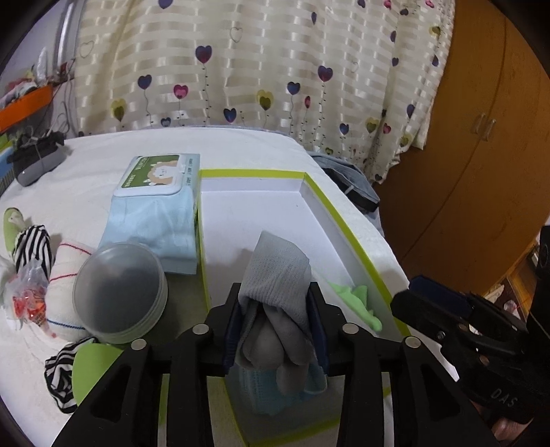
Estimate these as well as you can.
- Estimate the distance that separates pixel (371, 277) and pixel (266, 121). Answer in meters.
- 0.653m
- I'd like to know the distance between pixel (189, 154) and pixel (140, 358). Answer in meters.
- 0.228m
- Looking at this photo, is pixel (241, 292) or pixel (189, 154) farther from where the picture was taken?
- Pixel (189, 154)
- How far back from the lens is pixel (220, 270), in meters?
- 0.190m
